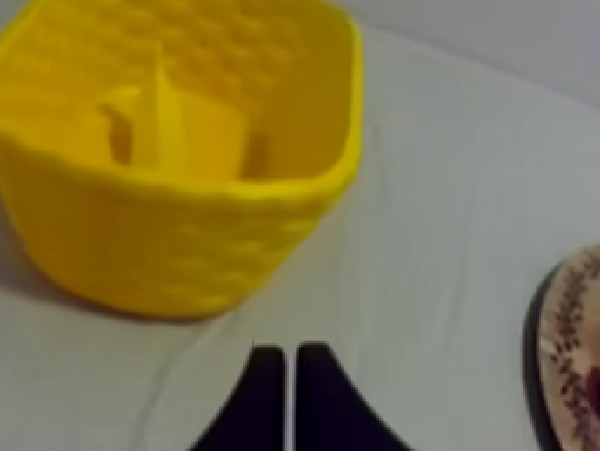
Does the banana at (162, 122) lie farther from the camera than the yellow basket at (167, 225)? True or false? true
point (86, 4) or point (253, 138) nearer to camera point (86, 4)
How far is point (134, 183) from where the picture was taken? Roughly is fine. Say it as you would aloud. eleven inches
